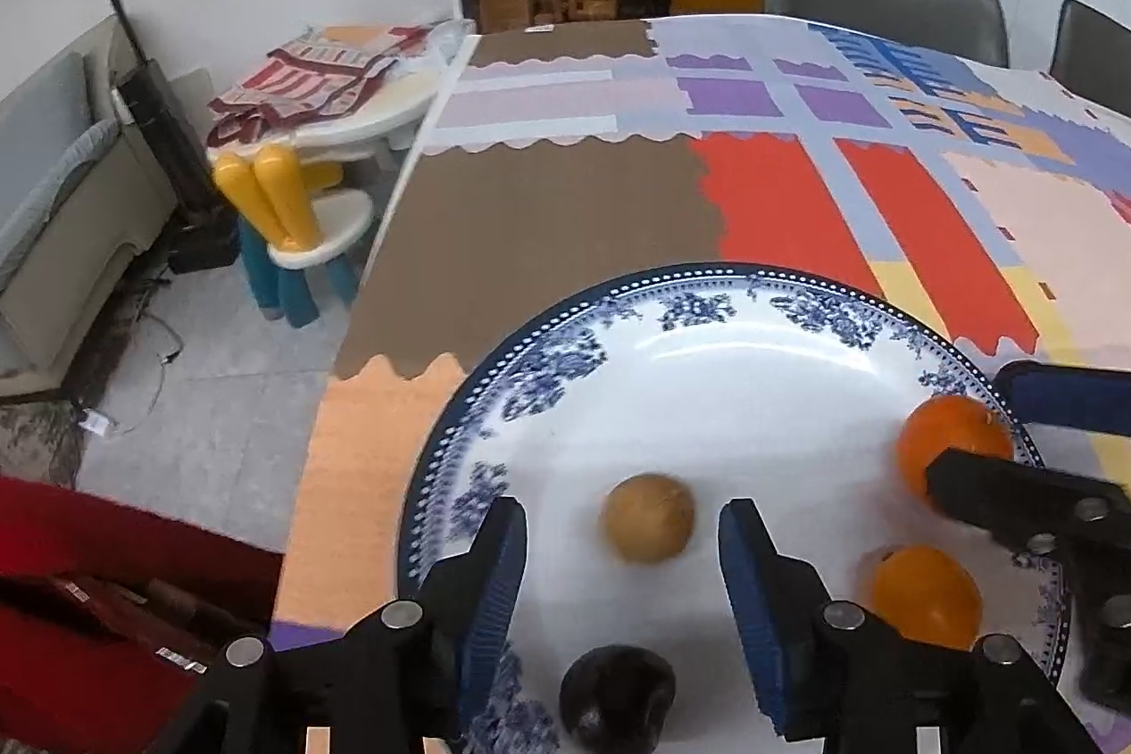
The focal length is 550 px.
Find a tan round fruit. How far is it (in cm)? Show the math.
Pixel: (648, 517)
Edge pixels: (599, 519), (694, 519)
Apparent size = 694 - 599 = 95 px
Physical size ≈ 2.6 cm
Depth = focal length × physical size / apparent size = 550 × 2.6 / 95 = 15.1 cm
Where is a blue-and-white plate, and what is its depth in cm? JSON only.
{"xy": [717, 339], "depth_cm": 20.2}
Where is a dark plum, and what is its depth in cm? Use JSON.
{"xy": [617, 700], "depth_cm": 10.9}
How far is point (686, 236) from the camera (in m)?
0.249
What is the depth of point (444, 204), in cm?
26.7
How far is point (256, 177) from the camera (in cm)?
82.2
